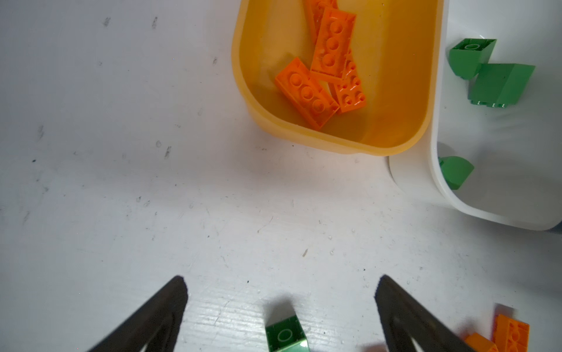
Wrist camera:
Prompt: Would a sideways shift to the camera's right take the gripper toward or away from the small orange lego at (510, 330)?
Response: Toward

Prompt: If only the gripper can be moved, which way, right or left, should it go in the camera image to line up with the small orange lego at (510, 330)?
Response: Right

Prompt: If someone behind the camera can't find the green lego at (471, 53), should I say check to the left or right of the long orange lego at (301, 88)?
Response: Right

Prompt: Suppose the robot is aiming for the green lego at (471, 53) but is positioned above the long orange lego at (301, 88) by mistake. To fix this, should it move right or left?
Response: Right

